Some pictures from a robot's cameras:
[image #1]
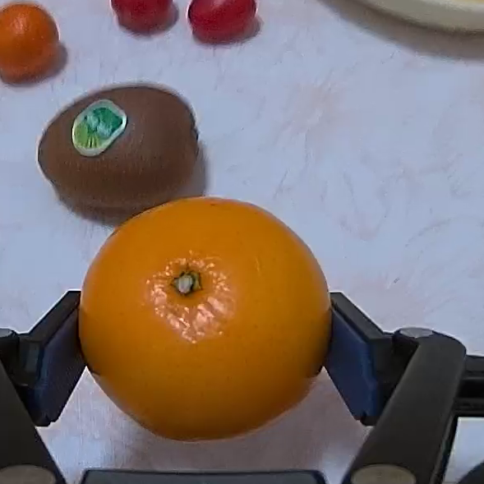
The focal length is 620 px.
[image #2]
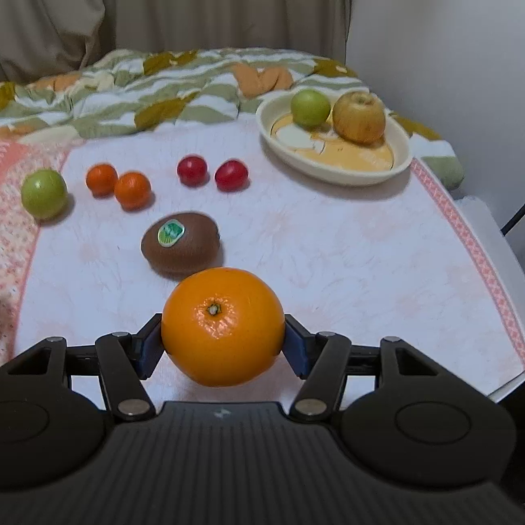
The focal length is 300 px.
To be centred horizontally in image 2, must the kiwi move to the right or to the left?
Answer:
Right
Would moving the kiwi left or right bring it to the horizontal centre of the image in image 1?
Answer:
Right
